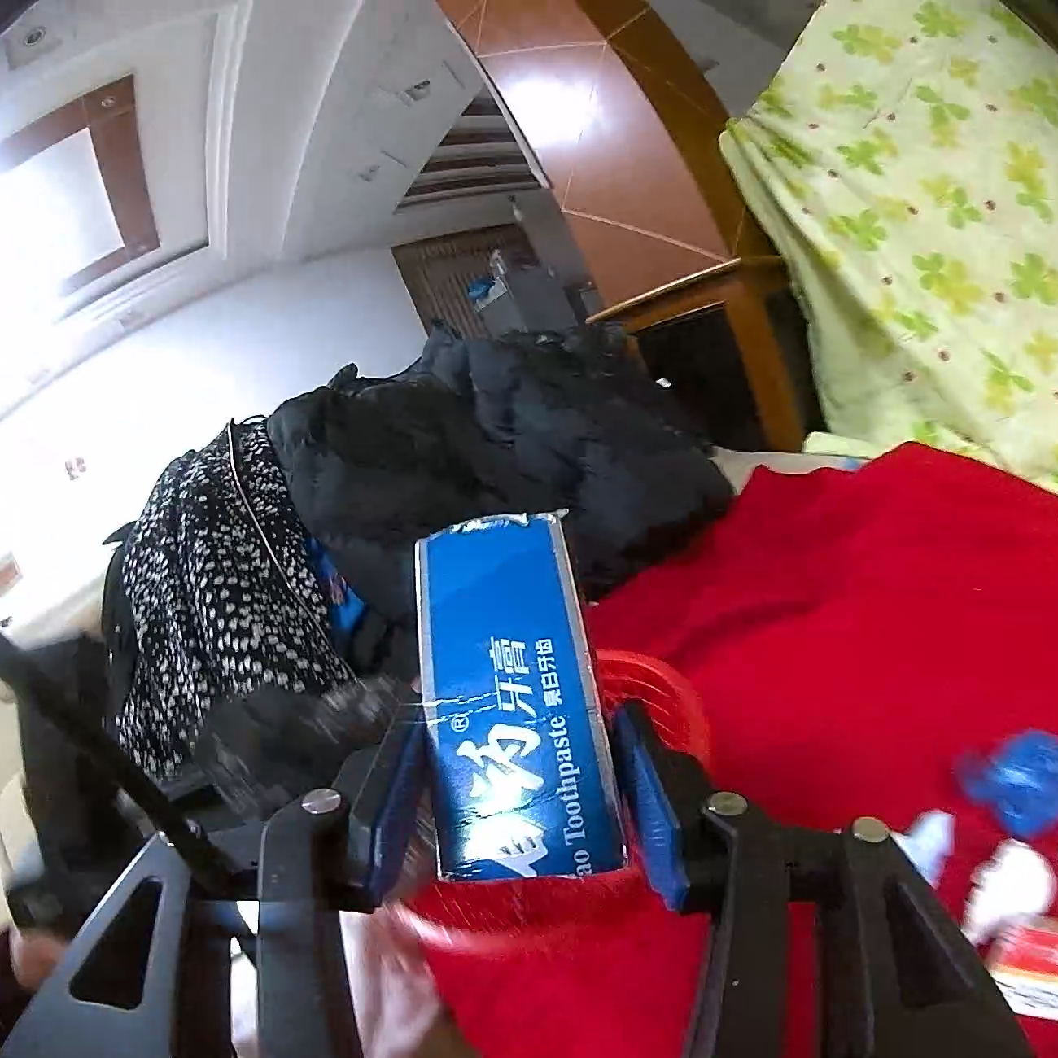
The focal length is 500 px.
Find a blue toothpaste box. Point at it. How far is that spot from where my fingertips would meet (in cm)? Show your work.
Where the fingertips would meet: at (520, 712), depth ≈ 12.9 cm
Blue toothpaste box: at (516, 699), depth ≈ 10.8 cm
Forward = object depth - fingertip depth = 10.8 - 12.9 = -2.1 cm
Right of the fingertips ≈ -0.1 cm
Down from the fingertips ≈ -0.9 cm
Straight-line distance = √(forward² + right² + down²) = √((-2.1)² + (-0.1)² + (-0.9)²) = 2.3 cm
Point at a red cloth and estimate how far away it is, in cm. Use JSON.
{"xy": [915, 587], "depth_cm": 43.0}
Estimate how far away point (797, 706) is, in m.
0.391
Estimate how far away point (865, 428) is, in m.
0.802
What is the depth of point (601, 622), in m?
0.583
